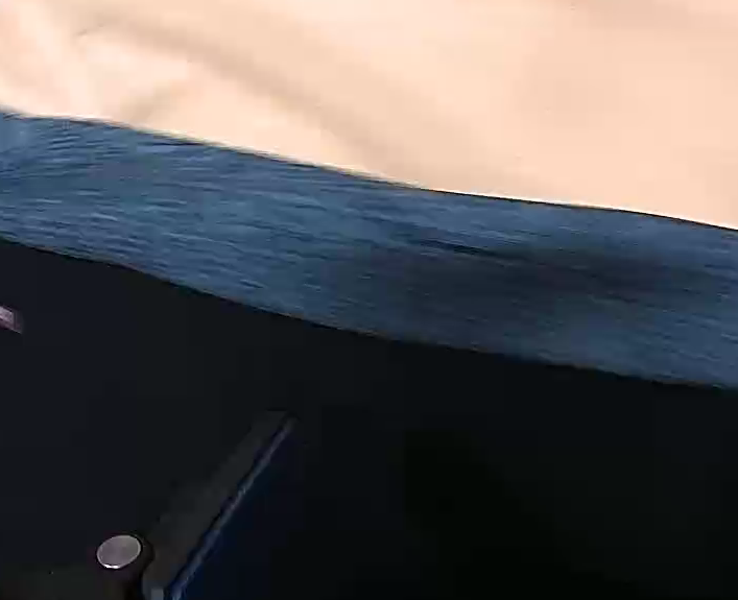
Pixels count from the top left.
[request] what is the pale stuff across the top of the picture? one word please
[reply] fabric
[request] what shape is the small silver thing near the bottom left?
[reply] it's round, like a slightly tilted disc.
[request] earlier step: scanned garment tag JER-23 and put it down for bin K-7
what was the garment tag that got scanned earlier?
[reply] JER-23
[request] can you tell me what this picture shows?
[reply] a close-up of smooth peach material above a streaky blue band, with a dark area below that has part of a dark device with a silver disc on it.
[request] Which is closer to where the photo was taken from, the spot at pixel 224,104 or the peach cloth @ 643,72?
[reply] The peach cloth @ 643,72
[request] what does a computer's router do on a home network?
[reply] passes data between devices and the internet
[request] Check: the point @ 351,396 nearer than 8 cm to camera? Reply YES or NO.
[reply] NO
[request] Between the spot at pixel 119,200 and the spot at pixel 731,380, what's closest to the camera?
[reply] The spot at pixel 731,380
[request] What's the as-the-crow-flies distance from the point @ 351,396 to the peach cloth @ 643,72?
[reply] Approximately 12.7 cm
